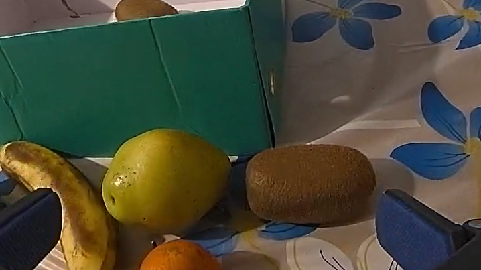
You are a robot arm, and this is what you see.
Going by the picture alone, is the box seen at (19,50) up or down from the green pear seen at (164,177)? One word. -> up
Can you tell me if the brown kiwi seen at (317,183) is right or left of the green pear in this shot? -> right
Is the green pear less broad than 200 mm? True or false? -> True.
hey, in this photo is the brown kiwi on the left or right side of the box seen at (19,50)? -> right
